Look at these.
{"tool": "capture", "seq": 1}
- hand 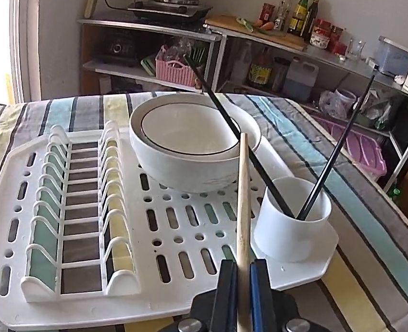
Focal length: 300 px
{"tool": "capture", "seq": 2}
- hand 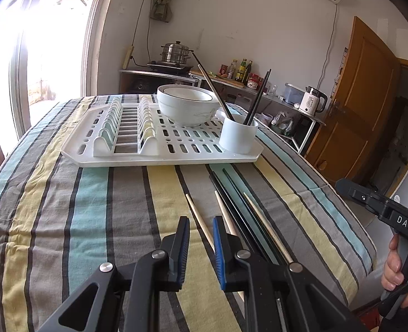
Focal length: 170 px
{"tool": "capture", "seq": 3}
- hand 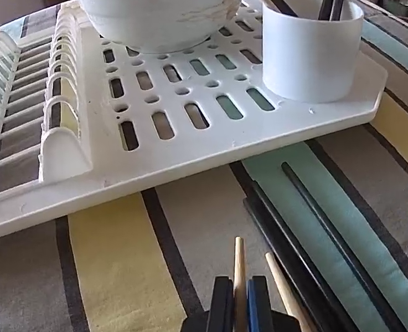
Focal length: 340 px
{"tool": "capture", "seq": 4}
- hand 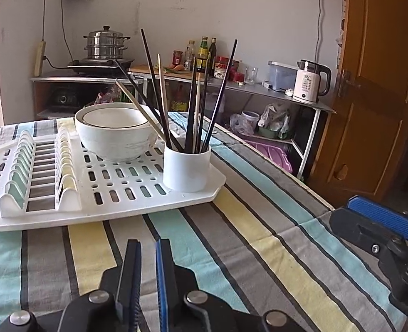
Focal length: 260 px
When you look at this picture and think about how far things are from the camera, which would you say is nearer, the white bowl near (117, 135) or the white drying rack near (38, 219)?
the white drying rack
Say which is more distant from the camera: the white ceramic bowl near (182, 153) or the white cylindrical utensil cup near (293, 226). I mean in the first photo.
the white ceramic bowl
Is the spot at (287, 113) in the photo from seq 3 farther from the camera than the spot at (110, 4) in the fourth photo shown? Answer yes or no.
no
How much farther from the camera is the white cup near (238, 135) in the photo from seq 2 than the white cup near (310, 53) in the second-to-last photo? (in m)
0.118 m
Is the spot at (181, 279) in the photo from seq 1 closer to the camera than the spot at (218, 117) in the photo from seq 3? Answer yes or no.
no
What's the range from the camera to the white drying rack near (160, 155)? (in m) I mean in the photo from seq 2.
~0.276 m
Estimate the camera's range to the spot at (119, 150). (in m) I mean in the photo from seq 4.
~0.395 m
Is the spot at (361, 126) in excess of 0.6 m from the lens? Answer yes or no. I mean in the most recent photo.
yes
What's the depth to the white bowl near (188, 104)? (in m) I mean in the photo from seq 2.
~0.334 m
